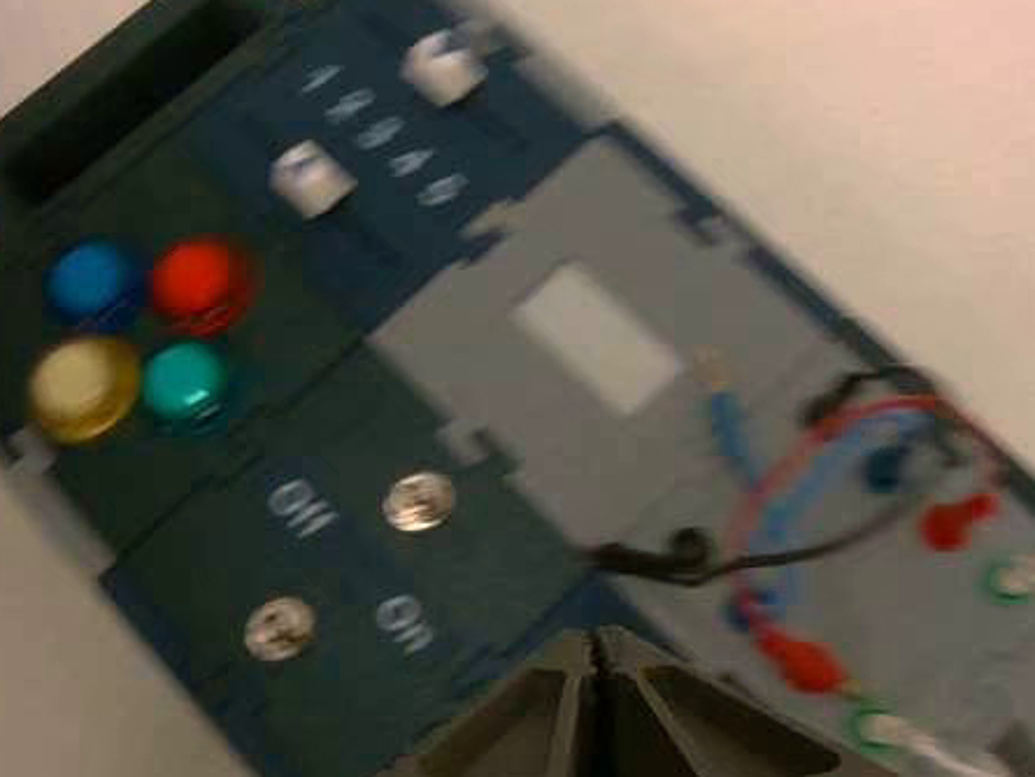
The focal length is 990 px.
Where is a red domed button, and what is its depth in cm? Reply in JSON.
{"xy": [198, 284], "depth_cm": 29.5}
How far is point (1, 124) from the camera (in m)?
0.322
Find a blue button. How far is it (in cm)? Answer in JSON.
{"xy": [96, 273], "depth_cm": 29.8}
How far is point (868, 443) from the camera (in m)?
0.280
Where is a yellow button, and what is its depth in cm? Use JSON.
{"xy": [89, 371], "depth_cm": 29.1}
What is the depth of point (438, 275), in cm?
30.2
